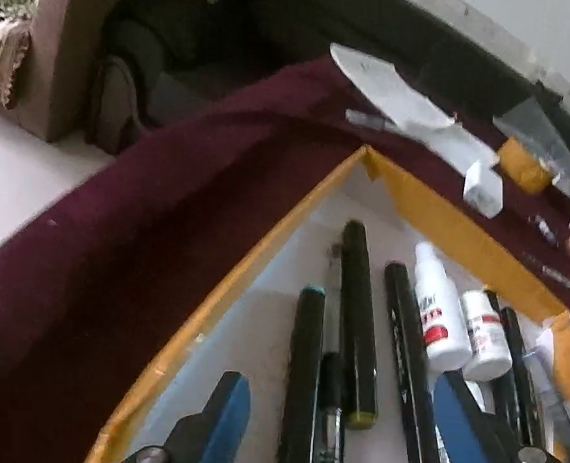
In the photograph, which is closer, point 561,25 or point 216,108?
point 216,108

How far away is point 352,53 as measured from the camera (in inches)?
21.94

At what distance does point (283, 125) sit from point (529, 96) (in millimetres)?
1433

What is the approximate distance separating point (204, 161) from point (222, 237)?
6.4cm

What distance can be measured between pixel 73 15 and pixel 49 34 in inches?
4.01

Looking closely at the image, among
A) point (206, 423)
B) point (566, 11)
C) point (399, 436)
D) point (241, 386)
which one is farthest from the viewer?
point (566, 11)

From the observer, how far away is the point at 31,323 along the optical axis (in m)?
0.139

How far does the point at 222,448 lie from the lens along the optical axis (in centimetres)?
8.6

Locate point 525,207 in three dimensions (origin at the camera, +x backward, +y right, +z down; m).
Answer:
(-0.500, 0.347, -0.044)

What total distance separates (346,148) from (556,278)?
0.295 meters

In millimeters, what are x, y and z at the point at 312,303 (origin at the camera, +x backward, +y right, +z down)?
(-198, 14, 37)

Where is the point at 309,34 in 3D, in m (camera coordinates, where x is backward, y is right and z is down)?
(-1.374, 0.070, -0.754)

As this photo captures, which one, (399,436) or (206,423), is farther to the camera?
(399,436)

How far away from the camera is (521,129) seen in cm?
124.8

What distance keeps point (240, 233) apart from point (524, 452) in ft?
0.614

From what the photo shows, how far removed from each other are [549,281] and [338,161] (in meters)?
0.282

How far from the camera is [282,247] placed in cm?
22.5

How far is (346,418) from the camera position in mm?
164

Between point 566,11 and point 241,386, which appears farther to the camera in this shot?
point 566,11

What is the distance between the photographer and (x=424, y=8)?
4.627ft

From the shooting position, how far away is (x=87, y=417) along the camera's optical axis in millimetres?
125

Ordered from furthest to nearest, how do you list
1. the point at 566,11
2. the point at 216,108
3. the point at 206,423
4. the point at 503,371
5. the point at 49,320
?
the point at 566,11, the point at 216,108, the point at 503,371, the point at 49,320, the point at 206,423

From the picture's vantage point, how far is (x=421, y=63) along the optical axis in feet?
4.427
